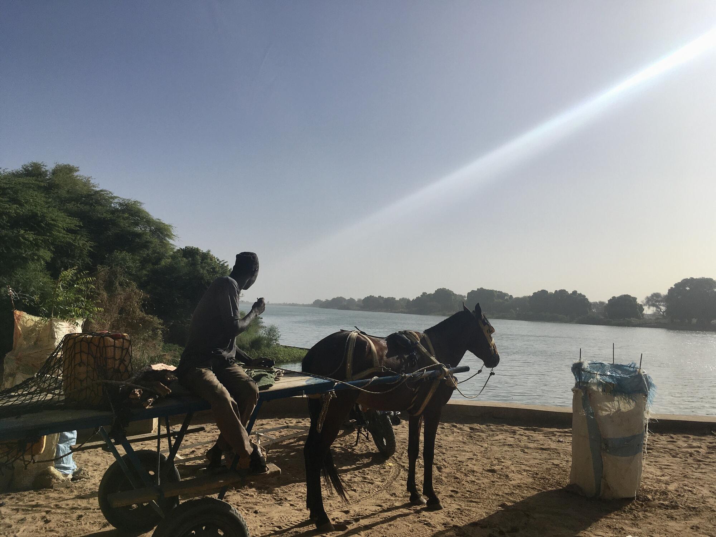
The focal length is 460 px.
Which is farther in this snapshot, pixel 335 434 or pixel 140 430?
pixel 140 430

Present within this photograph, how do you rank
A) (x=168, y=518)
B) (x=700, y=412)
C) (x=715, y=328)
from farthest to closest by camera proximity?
(x=715, y=328) → (x=700, y=412) → (x=168, y=518)

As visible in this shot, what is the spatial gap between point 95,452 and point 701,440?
9509 mm

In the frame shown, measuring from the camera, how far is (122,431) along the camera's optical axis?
9.78 feet

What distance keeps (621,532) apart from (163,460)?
14.4 feet

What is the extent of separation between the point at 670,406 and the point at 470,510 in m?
14.4

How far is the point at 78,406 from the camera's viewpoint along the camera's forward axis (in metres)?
3.07

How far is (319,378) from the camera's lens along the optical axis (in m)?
4.17

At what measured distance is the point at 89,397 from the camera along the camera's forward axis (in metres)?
3.05

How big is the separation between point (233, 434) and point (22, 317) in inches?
140

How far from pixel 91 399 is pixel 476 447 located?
19.1ft

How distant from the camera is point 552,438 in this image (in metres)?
7.68

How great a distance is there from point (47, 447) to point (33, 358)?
97 cm

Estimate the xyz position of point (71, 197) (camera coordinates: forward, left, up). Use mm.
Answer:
(32969, 20747, 5145)

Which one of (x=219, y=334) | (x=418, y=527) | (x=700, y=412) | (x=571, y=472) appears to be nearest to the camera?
(x=219, y=334)

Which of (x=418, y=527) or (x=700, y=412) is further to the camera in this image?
(x=700, y=412)

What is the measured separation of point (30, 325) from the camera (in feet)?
16.9

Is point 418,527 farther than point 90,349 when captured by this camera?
Yes

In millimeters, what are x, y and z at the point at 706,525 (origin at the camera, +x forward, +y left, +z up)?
(4520, -3455, -2549)

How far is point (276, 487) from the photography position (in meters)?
5.30

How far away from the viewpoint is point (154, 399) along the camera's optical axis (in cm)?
317

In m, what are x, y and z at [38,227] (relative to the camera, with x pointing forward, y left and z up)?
(20.91, 14.67, 1.87)

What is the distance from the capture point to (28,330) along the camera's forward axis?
16.8 ft
